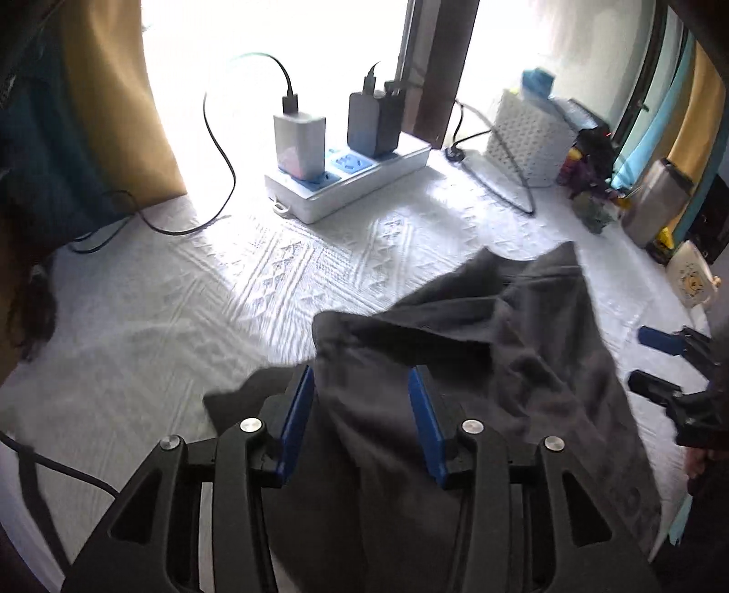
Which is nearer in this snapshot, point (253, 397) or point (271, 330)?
point (253, 397)

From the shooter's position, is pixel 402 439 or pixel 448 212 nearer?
pixel 402 439

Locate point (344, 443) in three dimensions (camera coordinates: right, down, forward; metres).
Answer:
(-0.008, 0.065, 0.121)

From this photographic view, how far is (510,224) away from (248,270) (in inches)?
10.22

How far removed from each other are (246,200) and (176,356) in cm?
16.7

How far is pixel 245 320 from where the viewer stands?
179 millimetres

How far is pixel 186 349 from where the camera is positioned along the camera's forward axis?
0.504ft

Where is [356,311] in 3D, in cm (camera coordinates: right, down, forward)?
(-0.3, 0.3, 19.0)

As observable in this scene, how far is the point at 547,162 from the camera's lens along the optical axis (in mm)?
285

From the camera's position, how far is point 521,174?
30.4 cm

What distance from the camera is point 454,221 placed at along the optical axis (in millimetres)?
250

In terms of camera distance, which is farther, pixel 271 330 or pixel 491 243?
pixel 491 243

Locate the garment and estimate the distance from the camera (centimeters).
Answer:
[501,342], 15.1 centimeters

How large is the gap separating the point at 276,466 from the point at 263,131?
15.56 inches

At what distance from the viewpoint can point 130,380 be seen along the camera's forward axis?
13.4 cm

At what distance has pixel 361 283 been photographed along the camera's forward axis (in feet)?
0.68

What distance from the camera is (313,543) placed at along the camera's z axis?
0.304 ft

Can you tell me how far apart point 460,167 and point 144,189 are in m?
0.38
